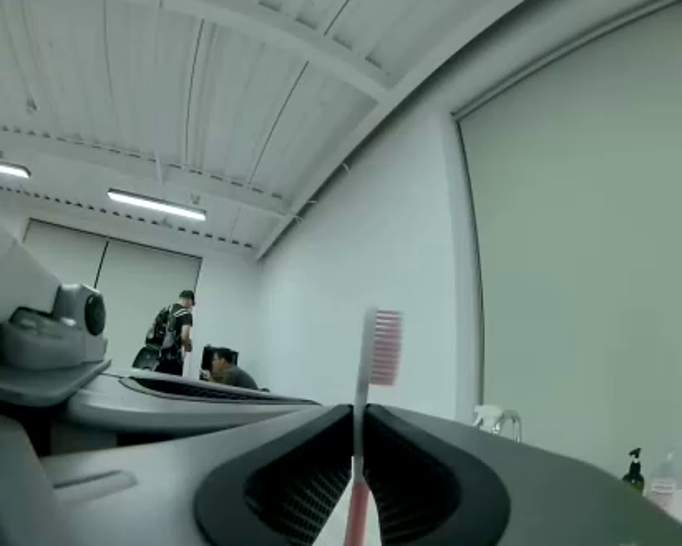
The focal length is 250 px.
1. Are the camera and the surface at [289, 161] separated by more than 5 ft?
Yes.
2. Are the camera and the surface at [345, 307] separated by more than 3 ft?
Yes.
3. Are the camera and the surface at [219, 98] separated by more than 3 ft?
Yes.
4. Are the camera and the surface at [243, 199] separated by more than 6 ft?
Yes.
